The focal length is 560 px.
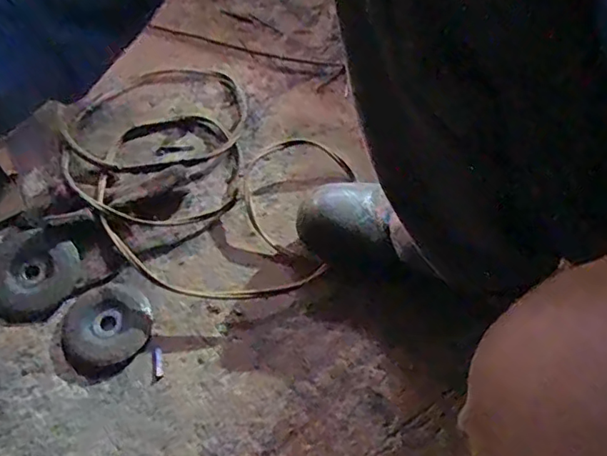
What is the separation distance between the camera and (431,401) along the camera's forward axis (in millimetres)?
538

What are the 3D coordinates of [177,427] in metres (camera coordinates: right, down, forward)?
(-0.116, 0.183, 0.517)

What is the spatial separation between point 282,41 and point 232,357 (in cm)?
46.2

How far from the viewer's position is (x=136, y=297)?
0.572 metres

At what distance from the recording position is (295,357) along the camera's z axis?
55.7cm

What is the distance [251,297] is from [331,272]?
87mm

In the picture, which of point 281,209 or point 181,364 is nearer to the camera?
point 181,364

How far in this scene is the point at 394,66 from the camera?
33.7cm

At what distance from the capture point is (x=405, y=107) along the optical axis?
0.354 metres

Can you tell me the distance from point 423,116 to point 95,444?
1.318ft

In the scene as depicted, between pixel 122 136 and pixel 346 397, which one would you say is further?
pixel 122 136

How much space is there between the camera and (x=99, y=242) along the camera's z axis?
0.599 meters

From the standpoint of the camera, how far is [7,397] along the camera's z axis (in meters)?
0.526

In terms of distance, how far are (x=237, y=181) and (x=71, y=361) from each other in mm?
260

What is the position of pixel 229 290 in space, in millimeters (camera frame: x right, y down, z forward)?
(-76, 65, 582)

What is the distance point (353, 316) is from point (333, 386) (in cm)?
7.4

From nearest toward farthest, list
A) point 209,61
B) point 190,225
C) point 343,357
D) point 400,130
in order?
point 400,130, point 343,357, point 190,225, point 209,61

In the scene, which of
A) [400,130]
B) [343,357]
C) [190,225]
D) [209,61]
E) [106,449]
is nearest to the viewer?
[400,130]

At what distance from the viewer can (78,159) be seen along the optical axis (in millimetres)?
676

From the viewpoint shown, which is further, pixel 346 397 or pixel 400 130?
pixel 346 397

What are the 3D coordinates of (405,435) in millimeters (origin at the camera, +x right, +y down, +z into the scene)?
(95, 192, 522)

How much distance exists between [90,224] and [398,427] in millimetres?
378

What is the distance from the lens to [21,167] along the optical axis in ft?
2.115
